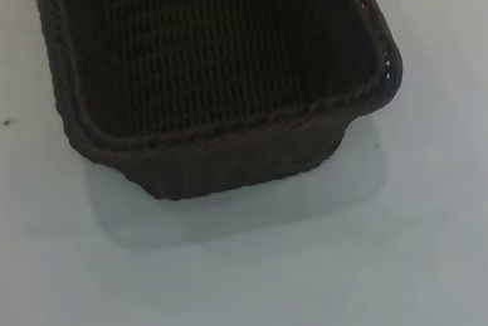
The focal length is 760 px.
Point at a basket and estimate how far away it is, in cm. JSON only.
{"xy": [218, 56], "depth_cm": 57.5}
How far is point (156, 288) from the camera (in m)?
0.484
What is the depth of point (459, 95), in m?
0.569
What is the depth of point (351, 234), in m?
0.506
